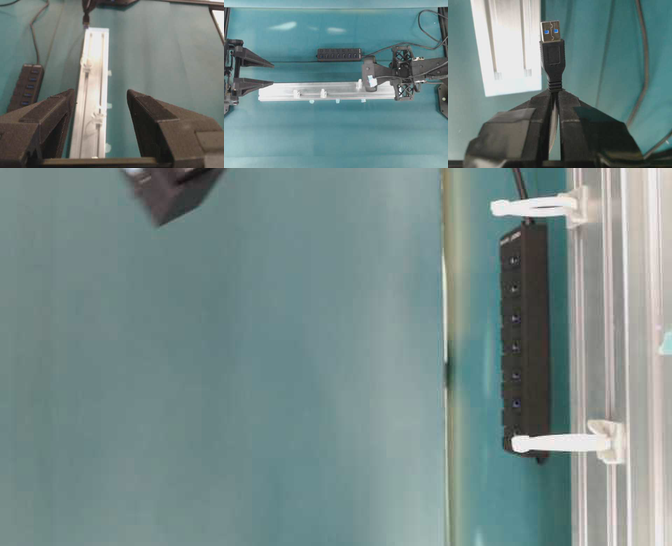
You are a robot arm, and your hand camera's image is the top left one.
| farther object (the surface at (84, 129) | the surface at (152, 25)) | The surface at (152, 25). |
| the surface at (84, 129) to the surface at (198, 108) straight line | 24.9cm. |
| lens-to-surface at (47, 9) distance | 67.3cm. |
